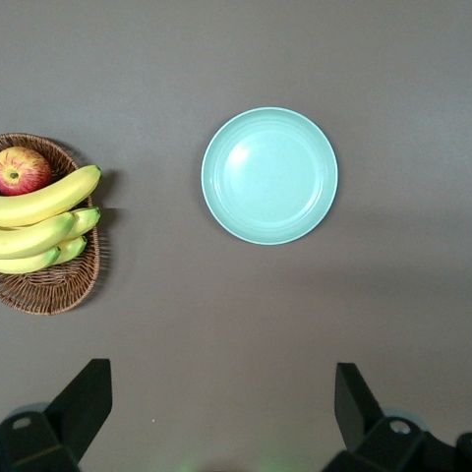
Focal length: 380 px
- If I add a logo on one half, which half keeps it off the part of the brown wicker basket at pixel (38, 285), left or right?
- right
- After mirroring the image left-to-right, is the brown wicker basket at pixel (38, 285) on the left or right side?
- right
